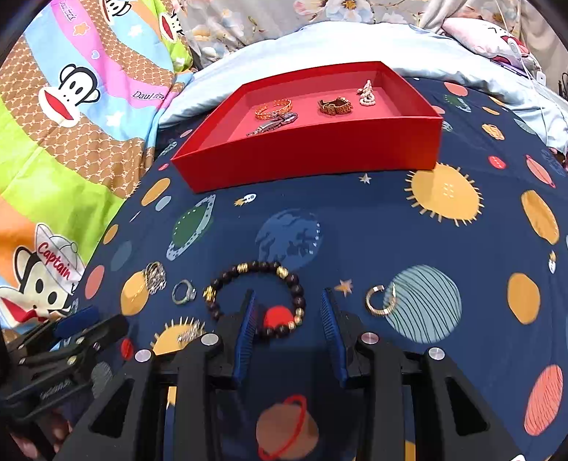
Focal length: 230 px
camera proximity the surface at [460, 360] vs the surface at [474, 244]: the surface at [460, 360]
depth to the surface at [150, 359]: 62 millimeters
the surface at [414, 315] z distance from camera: 105 millimeters
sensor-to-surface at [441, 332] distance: 94 millimeters
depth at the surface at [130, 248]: 220 millimeters
